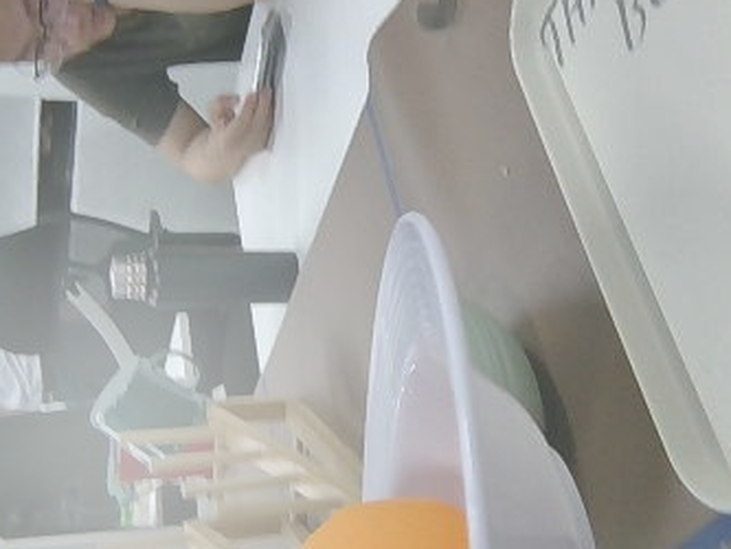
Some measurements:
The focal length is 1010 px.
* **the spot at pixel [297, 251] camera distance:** 127 centimetres
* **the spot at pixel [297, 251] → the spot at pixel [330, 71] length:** 25 centimetres
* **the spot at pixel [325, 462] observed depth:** 77 centimetres
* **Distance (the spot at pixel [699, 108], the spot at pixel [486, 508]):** 22 centimetres
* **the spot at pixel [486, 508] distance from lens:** 20 centimetres
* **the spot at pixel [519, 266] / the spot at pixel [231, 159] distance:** 103 centimetres
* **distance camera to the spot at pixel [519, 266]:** 51 centimetres
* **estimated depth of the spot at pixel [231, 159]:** 150 centimetres
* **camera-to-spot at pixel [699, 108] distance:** 37 centimetres
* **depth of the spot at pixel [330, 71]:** 113 centimetres
